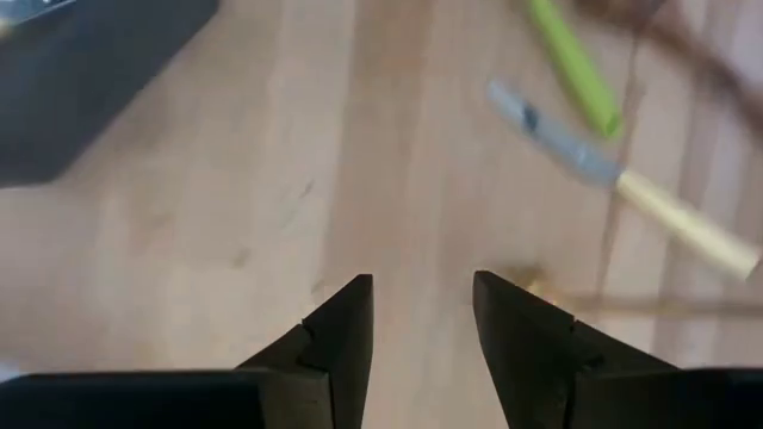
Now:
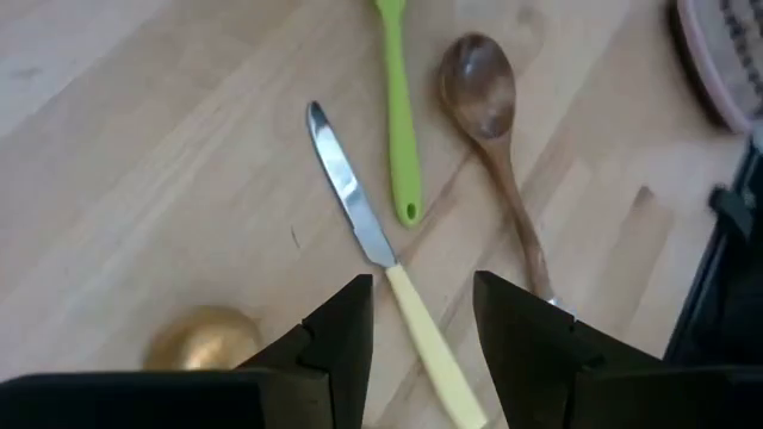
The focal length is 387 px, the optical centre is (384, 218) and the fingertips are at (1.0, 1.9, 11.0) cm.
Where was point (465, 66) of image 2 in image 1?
out of view
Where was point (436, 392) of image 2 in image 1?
[702, 256]
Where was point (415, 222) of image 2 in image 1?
[618, 130]
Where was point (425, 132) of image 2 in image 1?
[587, 42]
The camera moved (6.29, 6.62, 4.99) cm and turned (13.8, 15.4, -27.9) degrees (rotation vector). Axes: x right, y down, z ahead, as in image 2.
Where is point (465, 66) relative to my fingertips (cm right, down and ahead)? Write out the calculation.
Match in image 1: out of view, so can't triangulate
Estimated depth ≈ 24.4 cm
Right of the camera = (x - centre x) × depth / focal length = (465 - 384) × 24.4 / 387 = 5.1 cm
Down from the camera = (y - centre y) × depth / focal length = (66 - 218) × 24.4 / 387 = -9.6 cm
From the fingertips = (right, down, depth) - fingertips = (5.1, -9.6, 24.4) - (1.0, 1.9, 11.0) = (4.1, -11.5, 13.4) cm
If I closed now, would that point be between the fingertips? no
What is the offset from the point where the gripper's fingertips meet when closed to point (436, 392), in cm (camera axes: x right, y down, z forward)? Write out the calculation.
Match in image 1: (702, 256)
Lens distortion: small
Corrected for the turn = (702, 256) rotated by (-13.8, -15.4, 27.9) degrees = (510, 453)
Parallax in x = 510 - 436 = 74 px
Pixels from centre = 510 - 384 = 126 px
Depth = (focal length × move right - pixels from centre × move ahead) / parallax = (387 × 6.29 - 126 × 4.99) / 74 = (2434.23 - 628.74) / 74 = 1805.49 / 74 = 24.4 cm
Right of the camera = (x - centre x) × depth / focal length = (436 - 384) × 24.4 / 387 = 3.3 cm
Down from the camera = (y - centre y) × depth / focal length = (392 - 218) × 24.4 / 387 = 11.0 cm
From the fingertips = (right, down, depth) - fingertips = (3.3, 11.0, 24.4) - (1.0, 1.9, 11.0) = (2.3, 9.1, 13.4) cm
If I closed now, would that point be between the fingertips? no
